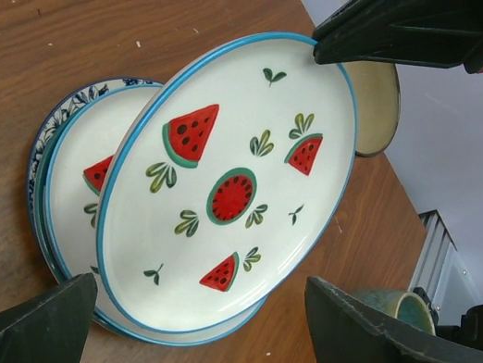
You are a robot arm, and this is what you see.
**what sideways move puts the gripper in line with the watermelon-patterned plate at pixel (229, 170), in cm? Answer in JSON. Count right as positive.**
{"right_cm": 1.6}

**The watermelon-patterned plate at pixel (229, 170): how far in front of the fingers, along the direction the hand points, in cm? Answer in JSON.**
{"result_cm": 9.3}

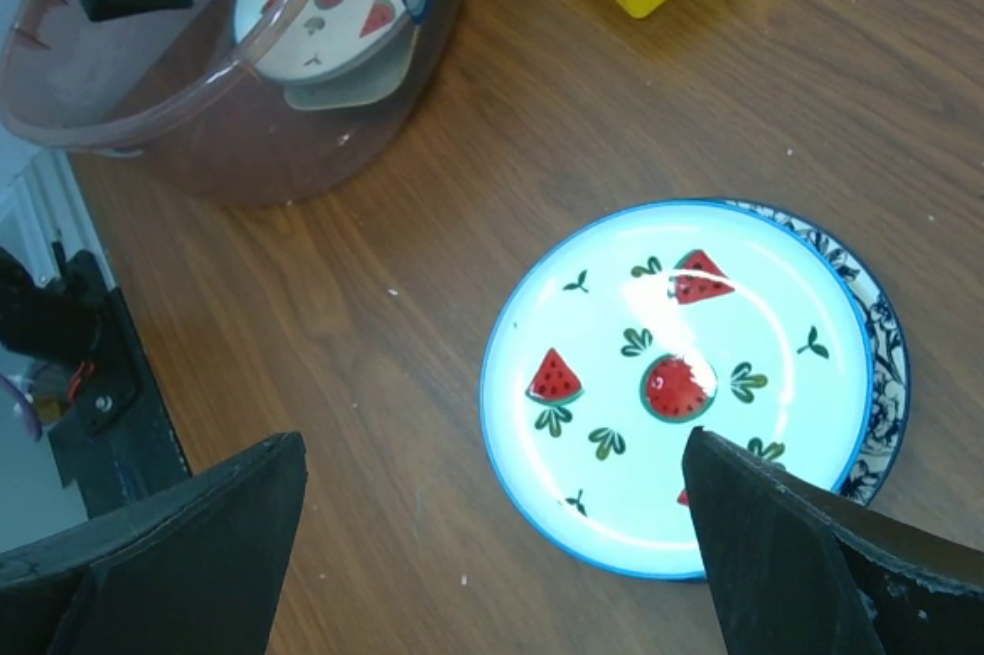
**what sideways move puts the gripper in line with the blue-patterned plate at pixel (880, 448), in cm? Answer in JSON. Positive means right.**
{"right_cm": 18.6}

**The watermelon-patterned plate at pixel (678, 317): how far in front of the fingers, along the direction the hand points, in cm? Answer in JSON.**
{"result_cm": 17.5}

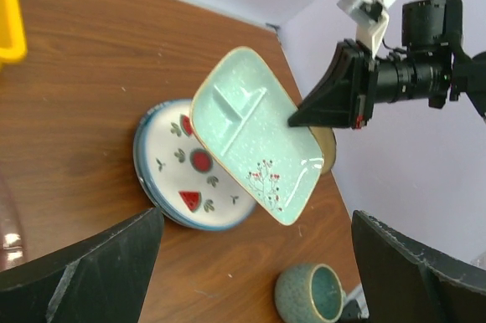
**what sideways move puts the gripper in line with the watermelon-patterned plate at pixel (181, 179), in cm? Answer in JSON. Use signs: + is right.**
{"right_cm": -12.0}

**The yellow tray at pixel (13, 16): how far in front of the fingers, along the direction the hand points, in cm? Answer in JSON.**
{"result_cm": 27.2}

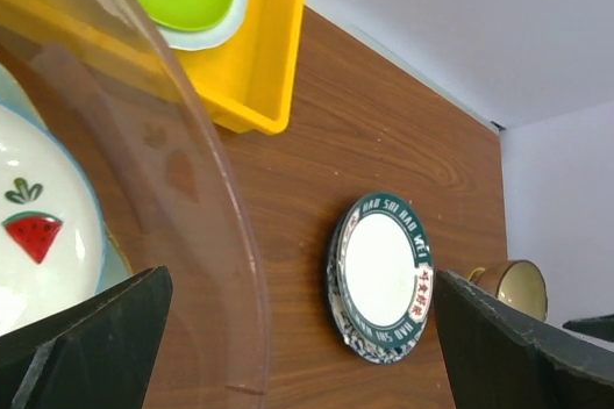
**what sideways move puts the gripper in line with the yellow tray at pixel (243, 77), in cm? Answer in JSON. Use signs: + is right.**
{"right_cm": -7.9}

**The yellow tray at pixel (243, 77): how far in front of the fingers, along the direction the hand points, in cm? Answer in JSON.**
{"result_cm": 35.7}

